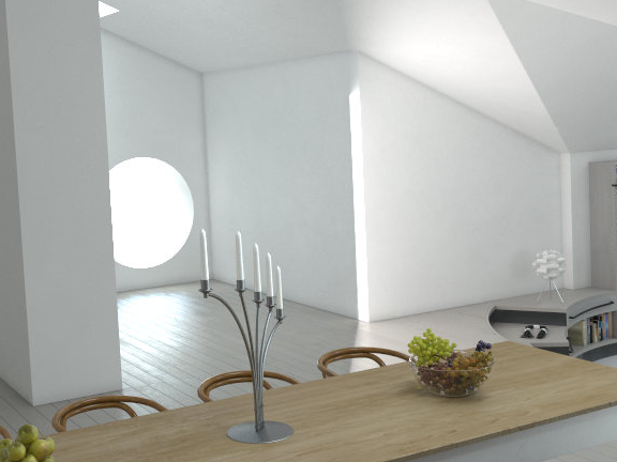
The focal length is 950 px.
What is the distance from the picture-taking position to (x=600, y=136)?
10.3 m

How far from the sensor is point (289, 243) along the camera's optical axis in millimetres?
10419

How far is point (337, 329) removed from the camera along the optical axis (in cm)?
903

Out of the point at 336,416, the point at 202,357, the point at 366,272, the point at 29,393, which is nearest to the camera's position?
the point at 336,416

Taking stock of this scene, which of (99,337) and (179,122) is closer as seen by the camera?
(99,337)

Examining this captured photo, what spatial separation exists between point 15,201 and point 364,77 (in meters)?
3.72

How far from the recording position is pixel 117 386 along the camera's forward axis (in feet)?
23.8

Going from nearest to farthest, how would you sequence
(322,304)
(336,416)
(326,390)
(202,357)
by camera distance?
(336,416) < (326,390) < (202,357) < (322,304)

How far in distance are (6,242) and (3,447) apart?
161 inches

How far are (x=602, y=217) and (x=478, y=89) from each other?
2.39 meters

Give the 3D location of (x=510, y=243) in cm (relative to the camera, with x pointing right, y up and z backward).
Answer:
(211, -12, -1022)

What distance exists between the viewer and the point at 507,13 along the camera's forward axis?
7.19 m

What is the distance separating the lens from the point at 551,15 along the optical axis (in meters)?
7.46

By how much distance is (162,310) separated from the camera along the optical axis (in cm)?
1021

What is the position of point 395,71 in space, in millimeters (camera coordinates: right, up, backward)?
(842, 1554, -9255)

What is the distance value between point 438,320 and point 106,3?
4759 mm

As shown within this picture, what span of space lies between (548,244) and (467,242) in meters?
1.14

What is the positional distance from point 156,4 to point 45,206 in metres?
3.36

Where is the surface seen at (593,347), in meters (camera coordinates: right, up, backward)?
(2.96, -1.20, -10.27)

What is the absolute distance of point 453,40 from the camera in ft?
26.1

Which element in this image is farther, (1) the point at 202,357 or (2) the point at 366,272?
(2) the point at 366,272

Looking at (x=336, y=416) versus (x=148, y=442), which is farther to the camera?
(x=336, y=416)

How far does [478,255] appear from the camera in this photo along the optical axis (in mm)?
9995
